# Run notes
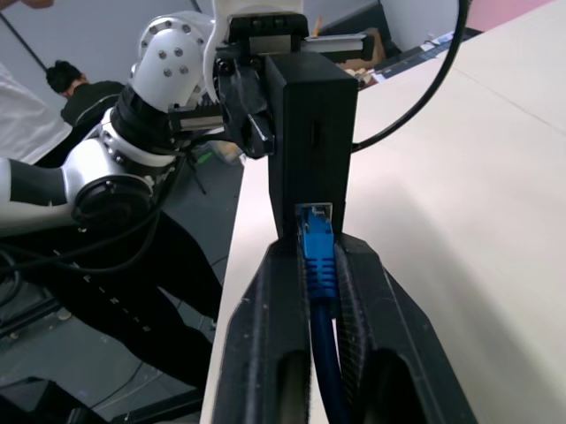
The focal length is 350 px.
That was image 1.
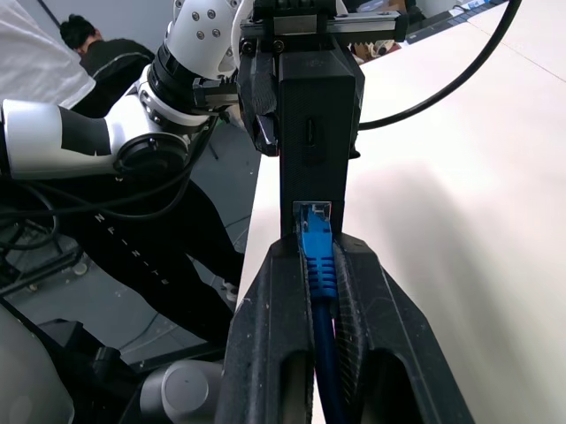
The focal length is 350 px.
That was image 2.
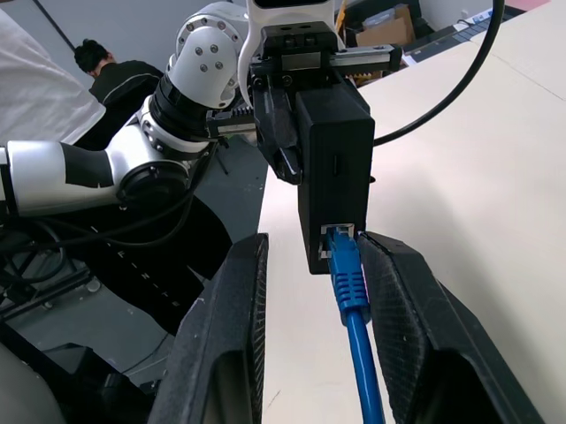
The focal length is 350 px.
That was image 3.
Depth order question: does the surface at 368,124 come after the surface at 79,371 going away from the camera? No
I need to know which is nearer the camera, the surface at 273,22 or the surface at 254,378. The surface at 254,378
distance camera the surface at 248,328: 0.062 m
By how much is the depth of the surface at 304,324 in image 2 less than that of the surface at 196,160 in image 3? 0.258 m
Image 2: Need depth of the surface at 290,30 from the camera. 0.135 m
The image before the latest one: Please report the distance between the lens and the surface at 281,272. 0.071 m
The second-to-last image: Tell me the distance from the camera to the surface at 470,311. 0.249 m
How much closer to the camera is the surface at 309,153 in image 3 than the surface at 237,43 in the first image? 0.031 m
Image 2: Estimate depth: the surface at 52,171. 0.278 m
